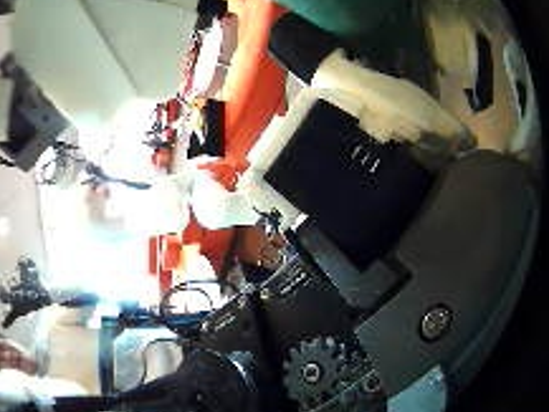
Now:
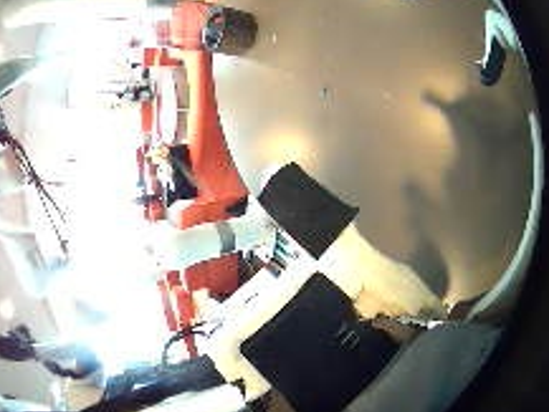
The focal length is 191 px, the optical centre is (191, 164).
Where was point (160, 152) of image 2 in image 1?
[196, 102]
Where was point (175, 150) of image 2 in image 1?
[212, 103]
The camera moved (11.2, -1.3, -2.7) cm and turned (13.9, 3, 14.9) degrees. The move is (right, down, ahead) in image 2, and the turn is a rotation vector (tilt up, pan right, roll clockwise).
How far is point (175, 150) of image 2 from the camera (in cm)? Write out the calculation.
Match in image 1: (212, 103)
Lens distortion: small
Corrected for the turn = (212, 103) rotated by (-13.9, -3, -14.9) degrees = (192, 149)
Disparity in x = 192 - 175 = 17 px
Pixels from centre = 192 - 191 = 1 px
Depth = (focal length * move right - pixels from centre * move ahead) / disparity = (191 * 11.2 - 1 * (-2.7)) / 17 = (2139.2 - (-2.7)) / 17 = 2141.9 / 17 = 126.0 cm
